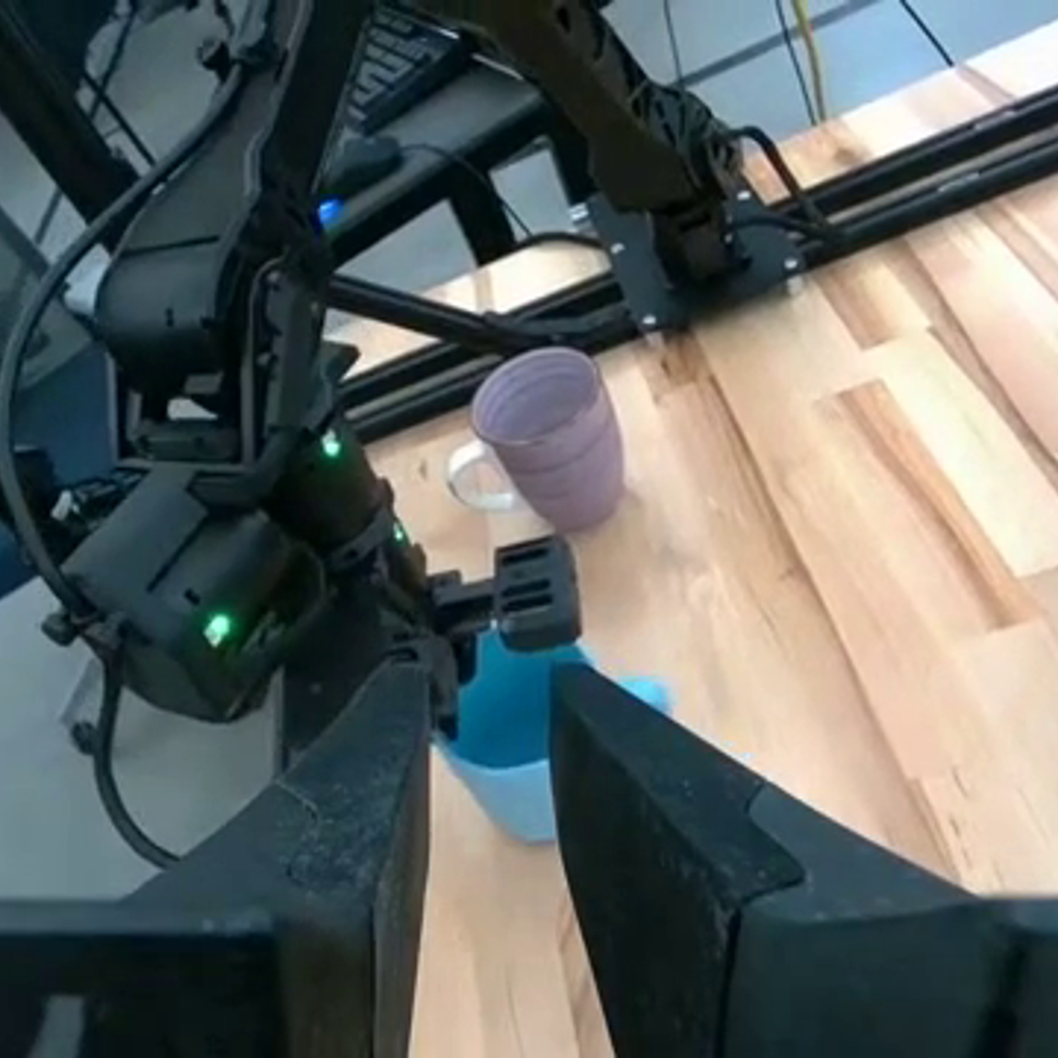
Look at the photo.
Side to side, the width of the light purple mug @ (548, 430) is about 0.097 meters.
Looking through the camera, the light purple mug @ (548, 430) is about 0.616 meters away.
